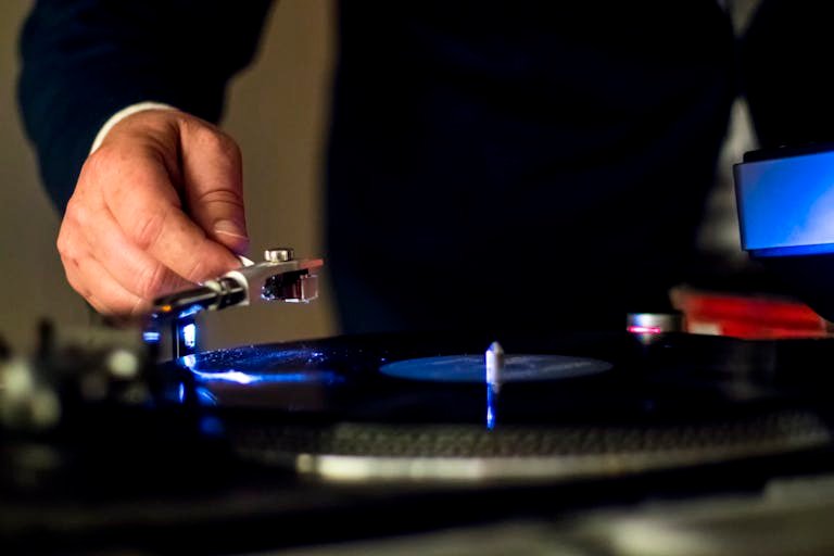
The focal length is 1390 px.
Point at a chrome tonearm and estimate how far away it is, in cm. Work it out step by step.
Location: (237, 293)
Endpoints: (148, 328), (321, 261)
Apparent span = √((321 − 148)² + (328 − 261)²) = 186 px
Real span ≈ 8.0 cm
Depth = focal length × real span / apparent span = 1390 × 8.0 / 186 = 59.8 cm
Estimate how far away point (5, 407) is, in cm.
45.7
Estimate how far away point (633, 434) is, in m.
0.462
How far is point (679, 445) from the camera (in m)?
0.458
